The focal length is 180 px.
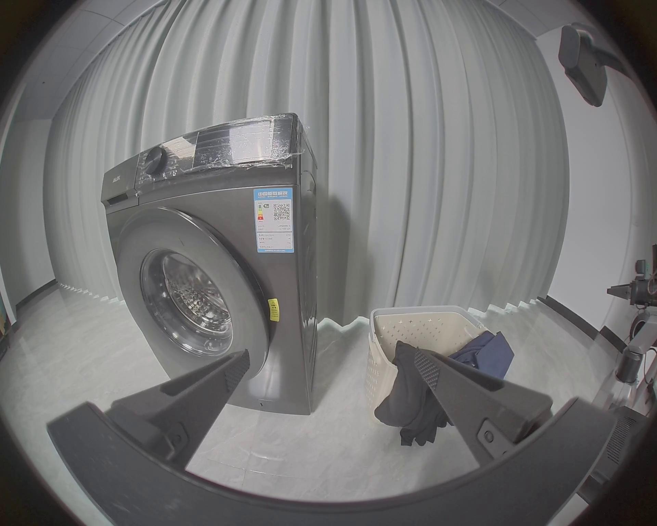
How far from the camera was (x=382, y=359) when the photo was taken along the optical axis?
1.298 feet

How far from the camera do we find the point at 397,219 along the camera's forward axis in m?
0.796

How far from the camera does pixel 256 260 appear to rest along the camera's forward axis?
31.0 centimetres

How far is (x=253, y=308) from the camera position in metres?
0.297

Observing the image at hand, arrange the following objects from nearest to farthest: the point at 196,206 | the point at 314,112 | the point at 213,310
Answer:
the point at 196,206 < the point at 213,310 < the point at 314,112

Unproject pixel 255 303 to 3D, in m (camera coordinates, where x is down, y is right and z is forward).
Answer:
(0.071, -0.126, 0.292)

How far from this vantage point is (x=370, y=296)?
0.993 m

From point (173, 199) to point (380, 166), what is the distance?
823 millimetres

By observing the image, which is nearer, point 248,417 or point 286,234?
point 286,234

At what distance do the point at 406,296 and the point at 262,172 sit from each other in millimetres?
963

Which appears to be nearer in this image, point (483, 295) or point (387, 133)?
point (387, 133)

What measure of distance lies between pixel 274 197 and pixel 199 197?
146 millimetres

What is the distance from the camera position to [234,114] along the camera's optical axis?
630mm

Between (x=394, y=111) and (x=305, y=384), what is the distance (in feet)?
3.689

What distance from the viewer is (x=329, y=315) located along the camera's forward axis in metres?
1.027

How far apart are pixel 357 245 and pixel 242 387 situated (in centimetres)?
74.1

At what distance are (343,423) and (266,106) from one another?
1298mm

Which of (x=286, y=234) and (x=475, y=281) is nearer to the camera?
(x=286, y=234)

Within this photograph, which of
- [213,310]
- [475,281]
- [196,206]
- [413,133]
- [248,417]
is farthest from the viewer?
[475,281]

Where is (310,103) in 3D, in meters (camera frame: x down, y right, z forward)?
(-0.687, -0.074, 0.611)

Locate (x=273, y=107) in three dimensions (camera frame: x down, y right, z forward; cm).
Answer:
(-69.9, -24.3, 62.6)

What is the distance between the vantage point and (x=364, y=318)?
1066 millimetres

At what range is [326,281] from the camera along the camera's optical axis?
95.6 cm
